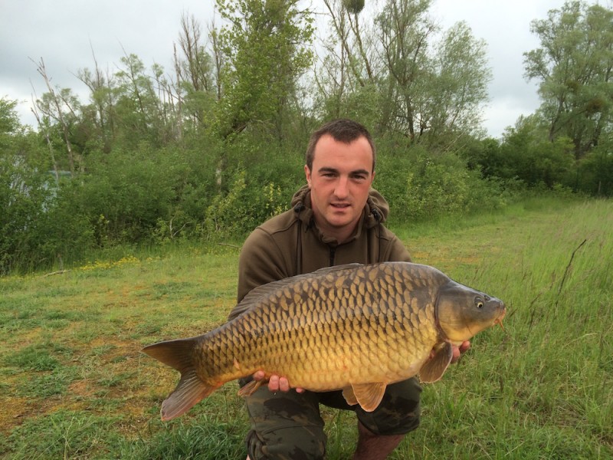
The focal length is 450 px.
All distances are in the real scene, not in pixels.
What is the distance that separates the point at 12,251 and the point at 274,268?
6.30 metres

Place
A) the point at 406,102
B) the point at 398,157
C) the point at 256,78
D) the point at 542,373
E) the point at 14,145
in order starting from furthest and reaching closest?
1. the point at 406,102
2. the point at 398,157
3. the point at 256,78
4. the point at 14,145
5. the point at 542,373

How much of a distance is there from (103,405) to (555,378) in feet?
7.14

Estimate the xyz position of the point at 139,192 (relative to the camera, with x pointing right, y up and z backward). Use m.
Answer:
(-2.97, 0.68, -8.06)

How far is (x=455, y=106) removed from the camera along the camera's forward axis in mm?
16078

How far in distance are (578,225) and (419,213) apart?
4.60 meters

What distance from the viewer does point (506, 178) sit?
16.0 m

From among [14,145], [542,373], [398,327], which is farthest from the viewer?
[14,145]

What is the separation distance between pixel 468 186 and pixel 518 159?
4.85 metres

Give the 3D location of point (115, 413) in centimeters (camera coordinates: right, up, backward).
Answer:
(-88, -85, -209)

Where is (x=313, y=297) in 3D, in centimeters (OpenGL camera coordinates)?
(2, -20, -133)

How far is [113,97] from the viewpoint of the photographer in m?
23.0

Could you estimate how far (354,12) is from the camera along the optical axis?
17203mm

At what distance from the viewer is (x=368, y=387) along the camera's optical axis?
1328 mm

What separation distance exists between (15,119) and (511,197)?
1588cm

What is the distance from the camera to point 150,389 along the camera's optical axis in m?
2.35

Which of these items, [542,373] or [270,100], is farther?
[270,100]

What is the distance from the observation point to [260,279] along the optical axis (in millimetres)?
1683

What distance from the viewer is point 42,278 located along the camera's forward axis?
5.39 m

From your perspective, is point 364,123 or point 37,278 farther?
point 364,123

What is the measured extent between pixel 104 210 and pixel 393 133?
11.3 metres

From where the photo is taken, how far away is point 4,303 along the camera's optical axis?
4004mm

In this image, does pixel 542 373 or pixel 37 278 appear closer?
pixel 542 373
